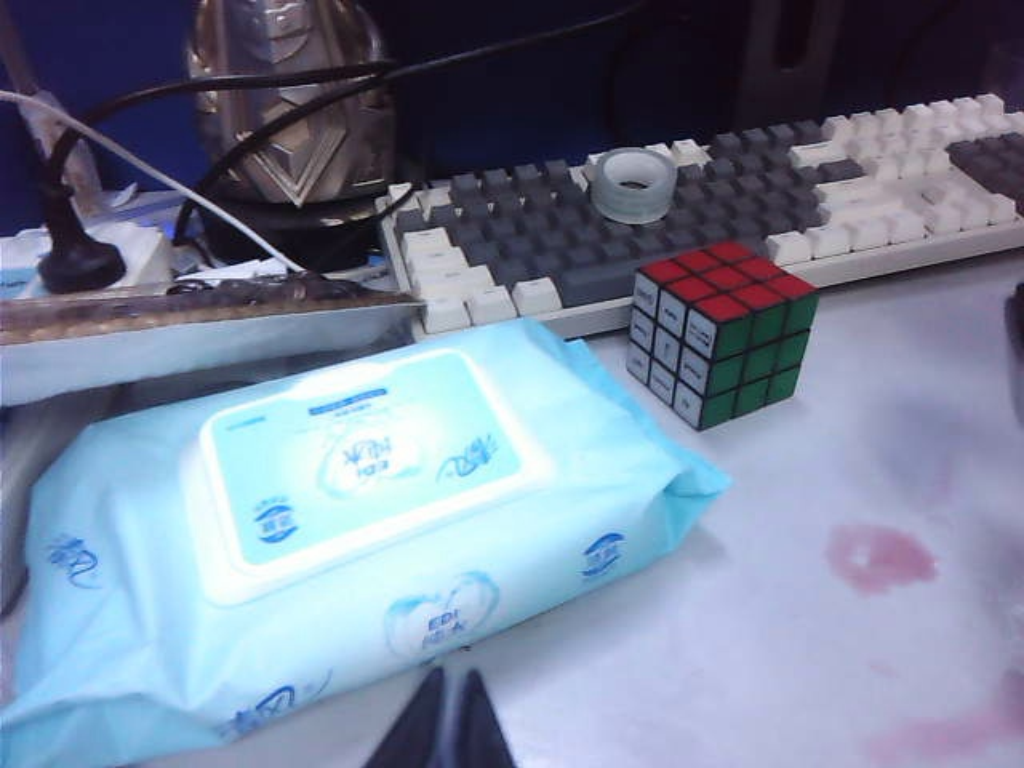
Prompt: In the camera image, which way should you not move to go from the light-blue wipes packet @ column 320, row 528 toward the cherry juice blotch, left or right?
Response: left

Prompt: Poking the light-blue wipes packet @ column 320, row 528 so it drifts toward the cherry juice blotch: right or left side, as the camera sees it?
Response: left

